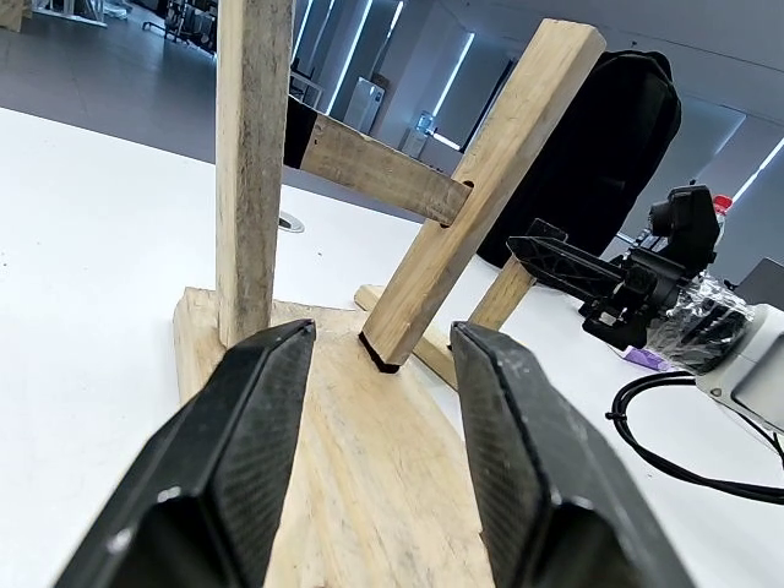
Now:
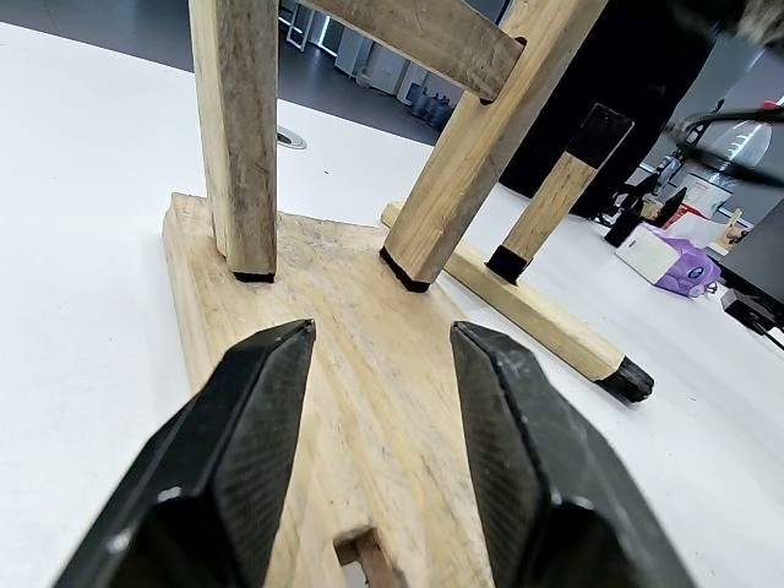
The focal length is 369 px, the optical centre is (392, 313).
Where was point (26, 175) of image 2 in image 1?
[60, 267]
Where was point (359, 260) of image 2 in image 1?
[339, 343]
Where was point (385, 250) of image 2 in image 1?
[363, 334]
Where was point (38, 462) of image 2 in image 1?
[58, 524]
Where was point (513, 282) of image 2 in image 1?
hidden
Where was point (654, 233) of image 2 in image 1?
hidden
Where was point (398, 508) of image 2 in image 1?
[350, 575]
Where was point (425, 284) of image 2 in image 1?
[396, 366]
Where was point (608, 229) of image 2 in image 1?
[583, 301]
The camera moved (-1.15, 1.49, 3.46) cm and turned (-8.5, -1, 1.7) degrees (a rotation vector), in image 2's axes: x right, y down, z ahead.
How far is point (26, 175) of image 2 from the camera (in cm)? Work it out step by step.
In image 1: (60, 267)
Lens distortion: small
With the camera's turn undone = (60, 267) rotated by (8.5, 1, -1.7) degrees = (60, 221)
Shift in y = 221 - 175 = 46 px
Pixels from centre = 221 - 313 = -92 px
Depth = (focal length * move down - pixels from centre * move ahead) / shift = (369 * 1.49 - (-92) * 3.46) / 46 = (549.81 - (-318.32)) / 46 = 868.13 / 46 = 18.9 cm
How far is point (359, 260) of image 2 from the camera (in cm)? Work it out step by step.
In image 1: (339, 343)
Lens distortion: small
With the camera's turn undone = (339, 343) rotated by (8.5, 1, -1.7) degrees = (346, 290)
Shift in y = 290 - 260 = 30 px
Pixels from centre = 290 - 313 = -23 px
Depth = (focal length * move down - pixels from centre * move ahead) / shift = (369 * 1.49 - (-23) * 3.46) / 30 = (549.81 - (-79.58)) / 30 = 629.39 / 30 = 21.0 cm
